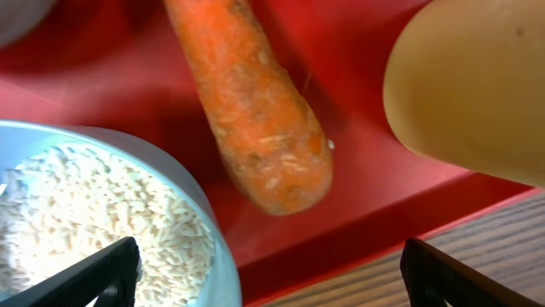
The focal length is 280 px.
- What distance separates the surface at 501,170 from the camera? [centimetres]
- ~8.7 centimetres
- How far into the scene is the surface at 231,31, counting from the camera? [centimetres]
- ~8.3 centimetres
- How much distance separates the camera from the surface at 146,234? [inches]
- ~4.4 inches
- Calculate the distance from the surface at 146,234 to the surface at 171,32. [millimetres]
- ~81 millimetres
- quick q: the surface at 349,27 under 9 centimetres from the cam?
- no
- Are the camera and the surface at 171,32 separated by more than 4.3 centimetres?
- yes
